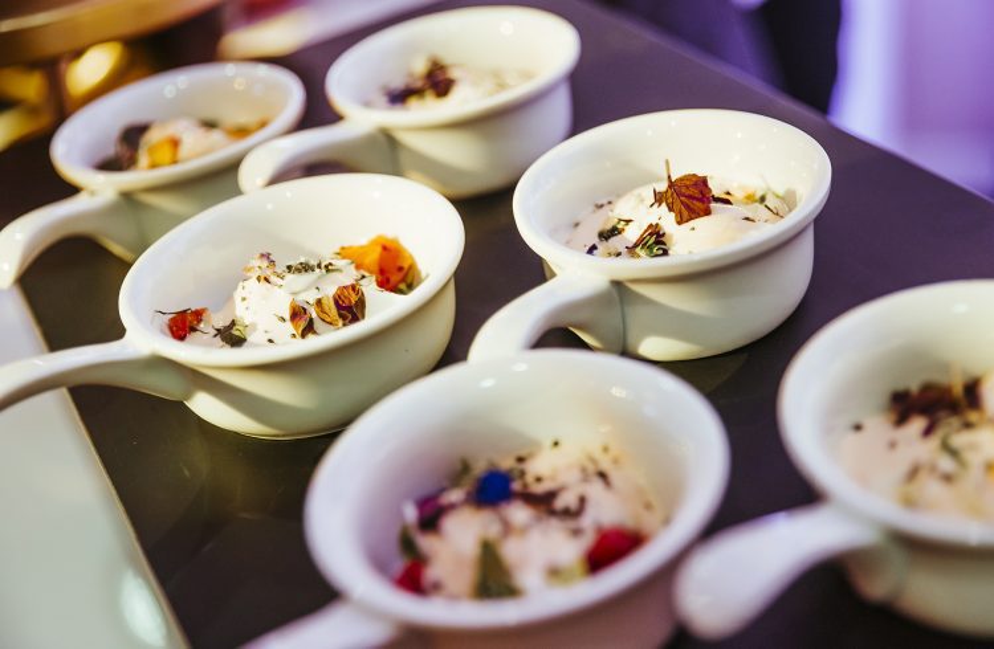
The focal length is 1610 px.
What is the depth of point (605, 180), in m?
0.542
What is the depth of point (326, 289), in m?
0.503
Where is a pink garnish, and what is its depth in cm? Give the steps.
Pixel: (612, 547)
Edge pixels: (587, 562), (639, 533)
Apparent size = √((639 - 587)² + (562 - 533)²) = 60 px
Actual size ≈ 1.4 cm
Depth = focal length × actual size / apparent size = 1610 × 1.4 / 60 = 37.6 cm
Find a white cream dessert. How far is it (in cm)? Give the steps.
Pixel: (526, 523)
Edge pixels: (407, 555), (648, 494)
Apparent size = √((648 - 407)² + (555 - 494)²) = 249 px
Actual size ≈ 6.2 cm
Depth = focal length × actual size / apparent size = 1610 × 6.2 / 249 = 40.1 cm
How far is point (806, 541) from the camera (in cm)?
35.7
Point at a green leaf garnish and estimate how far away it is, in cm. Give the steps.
Pixel: (493, 574)
Edge pixels: (484, 539), (498, 598)
Apparent size = √((498 - 484)² + (598 - 539)²) = 61 px
Actual size ≈ 1.4 cm
Depth = focal length × actual size / apparent size = 1610 × 1.4 / 61 = 37.0 cm
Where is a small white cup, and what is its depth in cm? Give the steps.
Pixel: (671, 282)
Edge pixels: (475, 341), (830, 176)
Apparent size = √((830 - 475)² + (341 - 176)²) = 391 px
Actual size ≈ 11.6 cm
Depth = focal length × actual size / apparent size = 1610 × 11.6 / 391 = 47.8 cm
